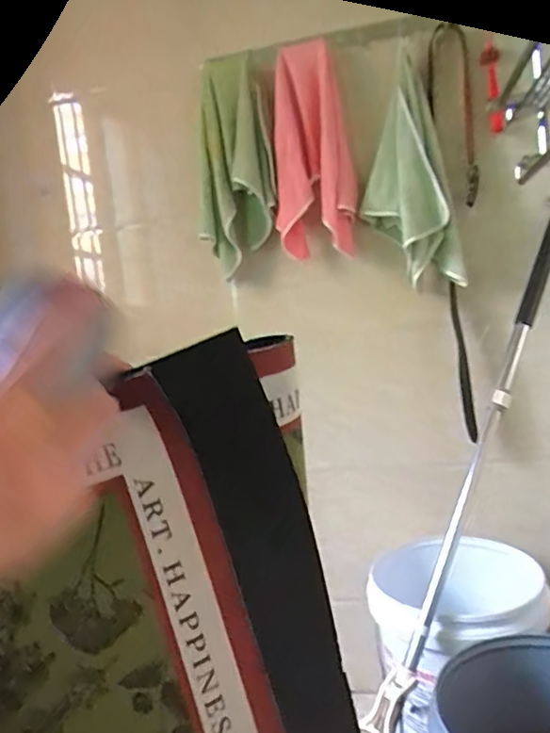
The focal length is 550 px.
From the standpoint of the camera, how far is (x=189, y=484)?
0.362 m

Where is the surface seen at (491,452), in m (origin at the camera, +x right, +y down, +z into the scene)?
(0.454, 0.181, 1.160)

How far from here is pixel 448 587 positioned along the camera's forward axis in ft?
3.523

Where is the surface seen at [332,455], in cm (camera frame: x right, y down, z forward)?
(12.5, 19.2, 118.8)

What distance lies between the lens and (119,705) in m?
0.318

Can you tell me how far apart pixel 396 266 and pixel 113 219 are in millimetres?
1366

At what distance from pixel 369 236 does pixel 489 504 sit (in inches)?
24.28

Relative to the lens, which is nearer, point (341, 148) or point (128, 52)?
point (341, 148)

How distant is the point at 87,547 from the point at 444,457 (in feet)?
3.142

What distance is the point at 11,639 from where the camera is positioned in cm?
29.9

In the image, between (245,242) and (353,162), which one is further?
(245,242)

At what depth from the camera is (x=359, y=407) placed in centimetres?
118.7

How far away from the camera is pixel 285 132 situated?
42.03 inches

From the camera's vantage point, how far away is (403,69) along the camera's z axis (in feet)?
3.350

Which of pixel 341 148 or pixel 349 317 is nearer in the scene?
pixel 341 148

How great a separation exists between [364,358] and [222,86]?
616 millimetres

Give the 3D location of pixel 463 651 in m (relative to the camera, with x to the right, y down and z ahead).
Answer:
(0.297, 0.448, 0.868)

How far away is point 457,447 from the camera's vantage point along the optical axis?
114.1 cm

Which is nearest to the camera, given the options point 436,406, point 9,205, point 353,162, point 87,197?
point 353,162

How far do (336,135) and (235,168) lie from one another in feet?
0.664

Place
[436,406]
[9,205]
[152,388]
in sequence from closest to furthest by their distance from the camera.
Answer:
[152,388]
[436,406]
[9,205]

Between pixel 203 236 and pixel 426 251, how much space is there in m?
0.445

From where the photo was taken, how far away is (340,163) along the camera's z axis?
1.034m
